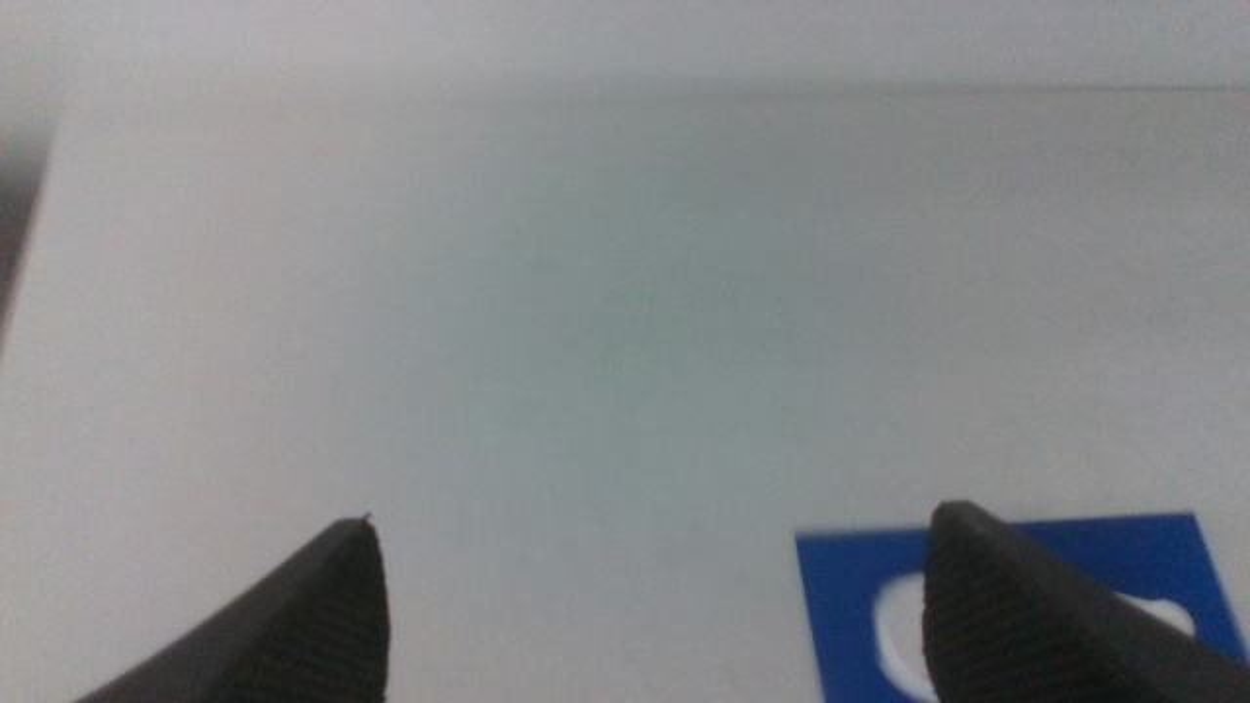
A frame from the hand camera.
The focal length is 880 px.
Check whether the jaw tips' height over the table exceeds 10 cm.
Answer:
Yes
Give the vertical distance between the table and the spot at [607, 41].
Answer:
Its height is 4.9 cm.
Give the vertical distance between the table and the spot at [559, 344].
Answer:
Its height is 0.0 cm.
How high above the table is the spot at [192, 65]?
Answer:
It's 3.9 cm up.
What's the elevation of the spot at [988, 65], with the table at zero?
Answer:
It's 2.1 cm up.
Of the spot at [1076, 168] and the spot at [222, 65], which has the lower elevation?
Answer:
It's the spot at [1076, 168].
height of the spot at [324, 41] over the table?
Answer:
Its height is 5.5 cm.
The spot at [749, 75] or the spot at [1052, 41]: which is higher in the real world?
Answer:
The spot at [1052, 41] is higher.
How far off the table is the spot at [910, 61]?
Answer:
Its height is 2.8 cm.
